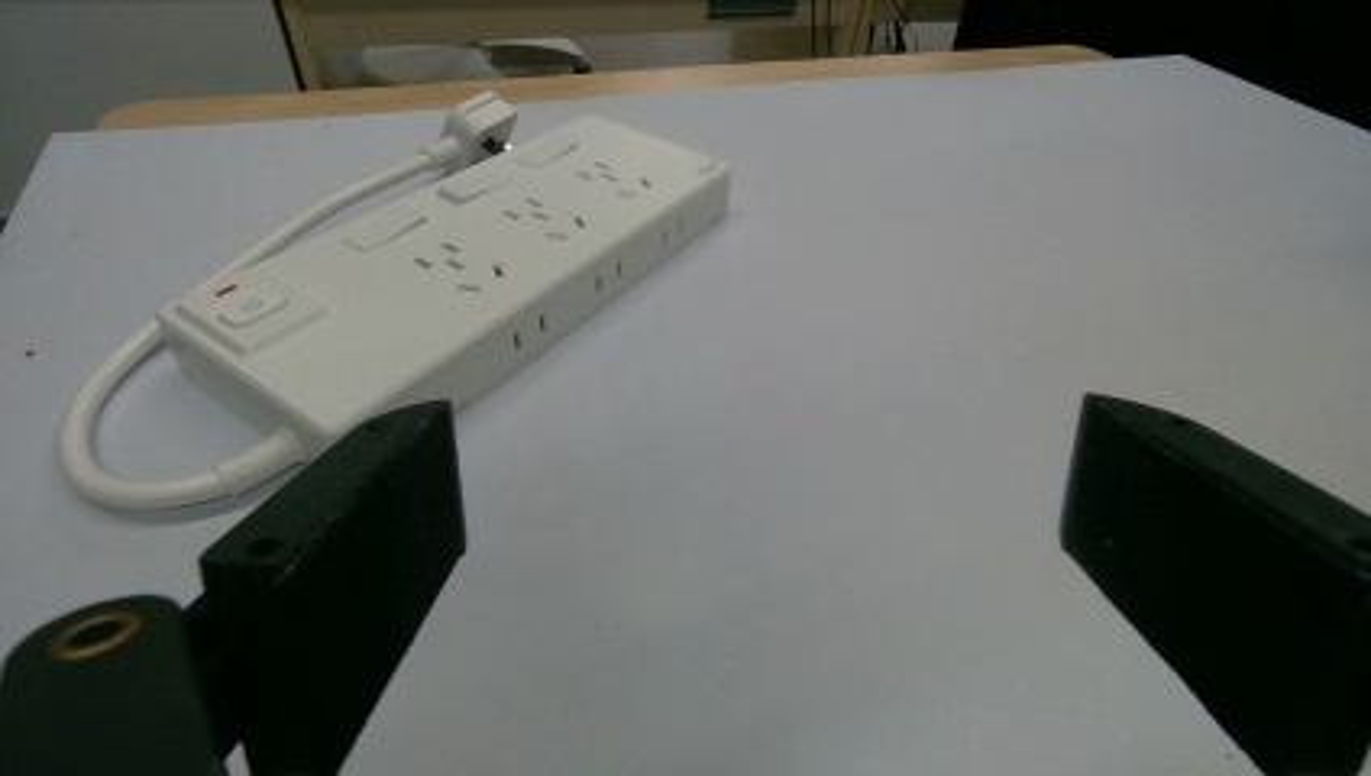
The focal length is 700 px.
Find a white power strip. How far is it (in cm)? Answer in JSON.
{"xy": [386, 315], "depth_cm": 22.5}
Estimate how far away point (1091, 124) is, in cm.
47.0
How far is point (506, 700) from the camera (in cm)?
16.5
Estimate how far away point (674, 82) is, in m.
0.517
